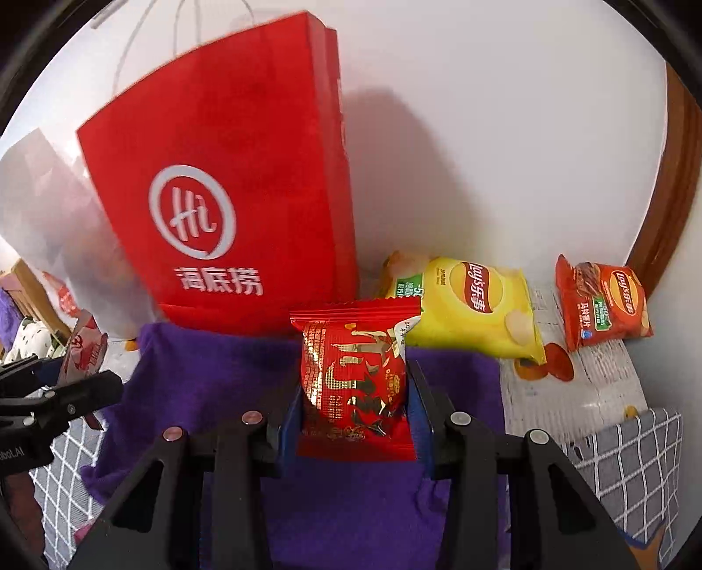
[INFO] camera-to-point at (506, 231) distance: 11.1 in.
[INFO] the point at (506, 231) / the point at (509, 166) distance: 3.2 in.
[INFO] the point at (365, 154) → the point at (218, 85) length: 6.6 in.
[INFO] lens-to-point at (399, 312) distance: 4.3 in.
